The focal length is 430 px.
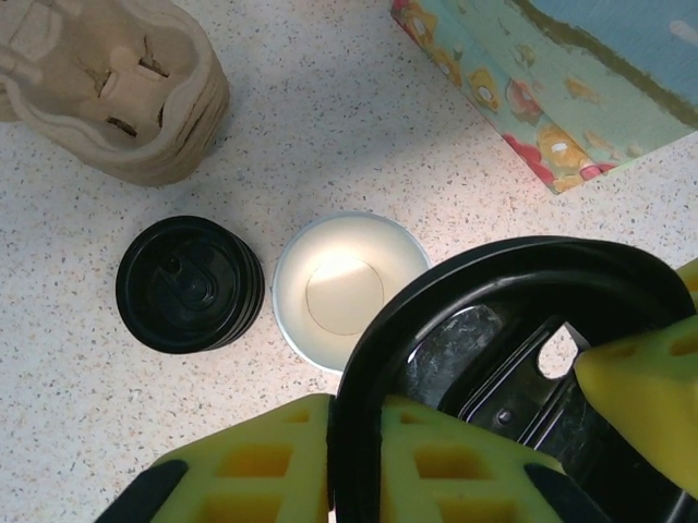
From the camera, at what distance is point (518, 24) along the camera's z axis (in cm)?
24.8

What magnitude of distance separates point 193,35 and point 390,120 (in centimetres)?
16.2

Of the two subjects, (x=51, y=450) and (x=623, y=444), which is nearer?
(x=623, y=444)

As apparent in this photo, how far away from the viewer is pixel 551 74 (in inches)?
10.18

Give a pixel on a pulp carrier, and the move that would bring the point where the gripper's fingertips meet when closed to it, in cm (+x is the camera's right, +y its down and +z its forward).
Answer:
(121,88), offset (-15.6, -15.2, 19.4)

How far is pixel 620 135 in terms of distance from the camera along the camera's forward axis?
0.841ft

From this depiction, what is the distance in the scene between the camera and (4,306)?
320 mm

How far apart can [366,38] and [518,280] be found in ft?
1.099

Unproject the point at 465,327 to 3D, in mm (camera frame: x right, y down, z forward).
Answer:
(28, 16, 104)

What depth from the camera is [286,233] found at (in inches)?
13.29

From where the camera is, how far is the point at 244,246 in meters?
0.290

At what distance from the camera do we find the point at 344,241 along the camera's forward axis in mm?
270

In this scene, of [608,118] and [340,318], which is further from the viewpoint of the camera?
[340,318]

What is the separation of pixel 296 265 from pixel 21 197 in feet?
0.792

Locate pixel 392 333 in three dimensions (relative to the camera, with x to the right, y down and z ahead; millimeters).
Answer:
(8, 14, 81)

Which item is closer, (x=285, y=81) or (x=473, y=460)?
(x=473, y=460)

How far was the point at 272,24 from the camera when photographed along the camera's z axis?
0.352m

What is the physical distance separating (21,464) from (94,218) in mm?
190
